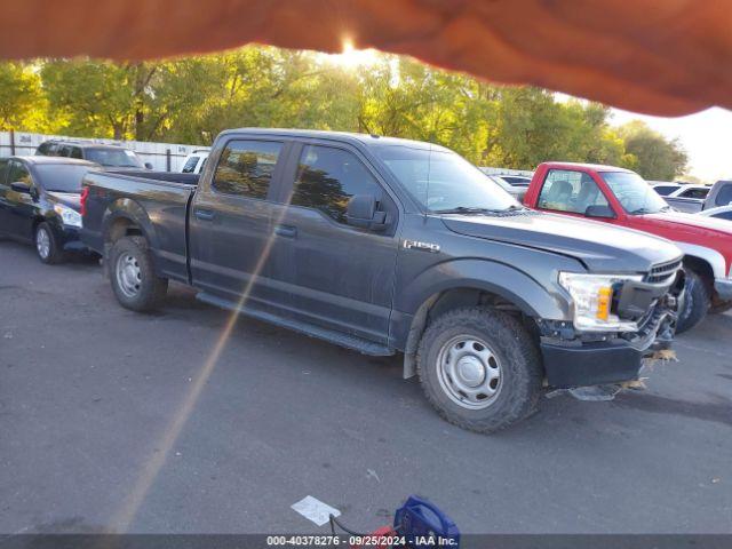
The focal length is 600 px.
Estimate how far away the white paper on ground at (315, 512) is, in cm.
306.2
